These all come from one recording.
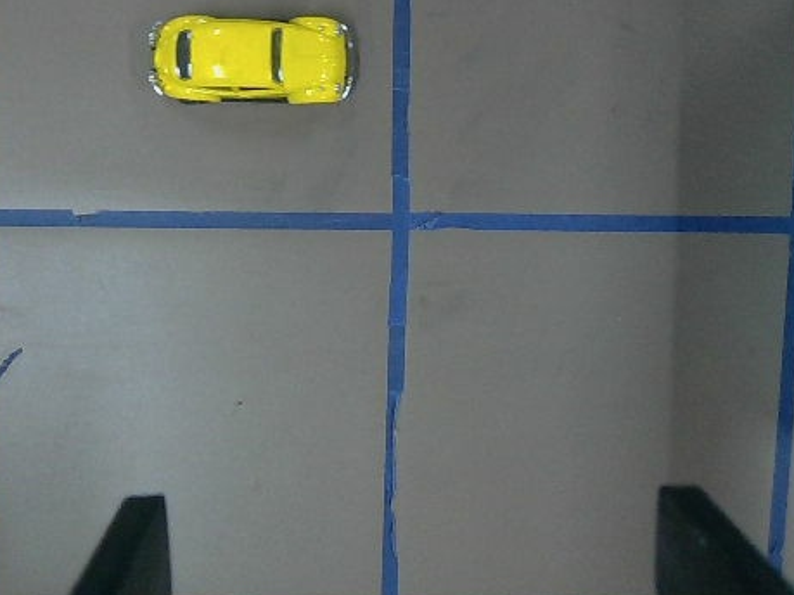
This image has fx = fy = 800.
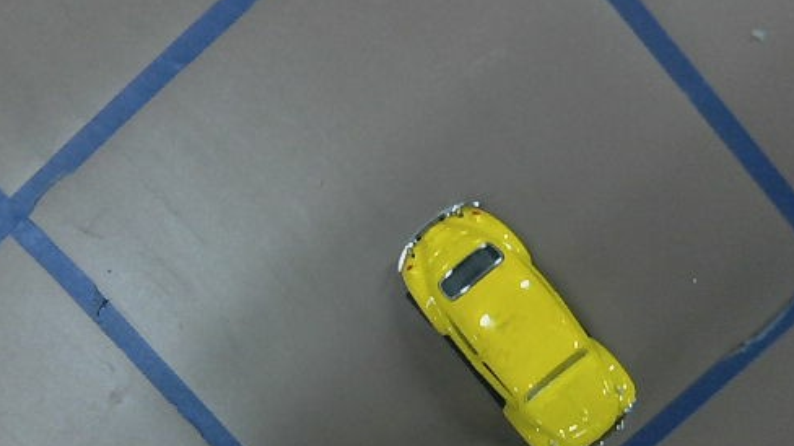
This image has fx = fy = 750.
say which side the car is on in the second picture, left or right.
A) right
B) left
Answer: A)
